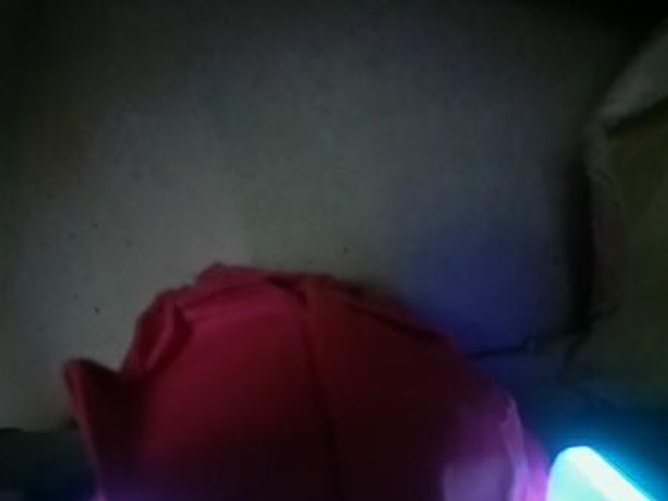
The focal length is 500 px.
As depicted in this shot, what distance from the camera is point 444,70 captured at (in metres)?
0.068

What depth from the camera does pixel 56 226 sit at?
0.228 feet

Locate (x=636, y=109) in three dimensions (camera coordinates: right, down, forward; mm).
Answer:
(42, -20, 68)

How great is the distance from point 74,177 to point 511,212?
0.200ft

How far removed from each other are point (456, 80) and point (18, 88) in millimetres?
60

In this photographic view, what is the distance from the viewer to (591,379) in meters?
0.073

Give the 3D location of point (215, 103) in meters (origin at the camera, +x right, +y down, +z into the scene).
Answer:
(-0.016, -0.020, 0.071)

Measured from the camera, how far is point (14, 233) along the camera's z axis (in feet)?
0.226

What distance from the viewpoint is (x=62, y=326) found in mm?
70

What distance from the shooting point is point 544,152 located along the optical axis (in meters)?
0.070

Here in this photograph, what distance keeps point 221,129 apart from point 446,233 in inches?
1.36

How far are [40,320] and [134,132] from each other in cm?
2.9

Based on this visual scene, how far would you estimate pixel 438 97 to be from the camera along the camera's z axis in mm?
69

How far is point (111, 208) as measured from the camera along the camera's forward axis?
0.229 feet

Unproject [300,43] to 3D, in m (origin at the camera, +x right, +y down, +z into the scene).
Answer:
(-0.005, -0.028, 0.070)

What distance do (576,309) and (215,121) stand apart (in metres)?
0.059

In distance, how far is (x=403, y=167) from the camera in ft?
0.231
